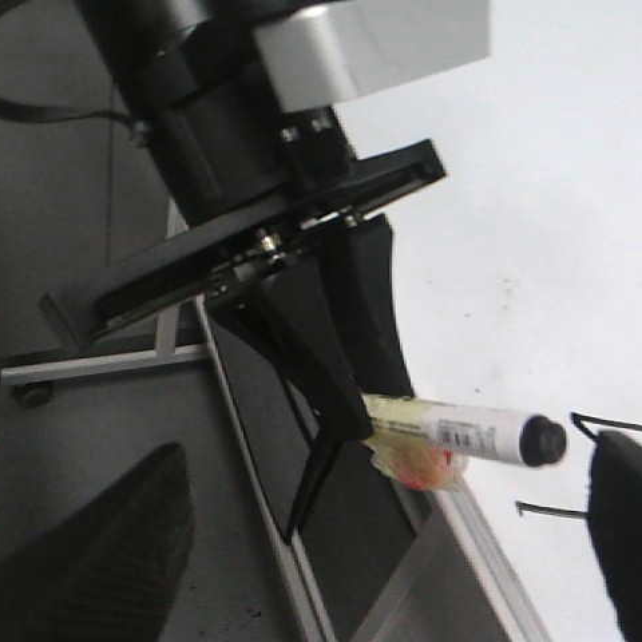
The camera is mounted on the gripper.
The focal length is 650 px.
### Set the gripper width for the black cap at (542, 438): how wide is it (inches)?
0.5 in

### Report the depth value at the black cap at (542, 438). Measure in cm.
18.2 cm from the camera.

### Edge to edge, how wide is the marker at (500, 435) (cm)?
1.4 cm

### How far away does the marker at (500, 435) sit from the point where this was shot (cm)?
Looks like 18.8 cm.

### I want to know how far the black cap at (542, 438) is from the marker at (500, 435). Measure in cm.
Best guess: 1.2 cm.

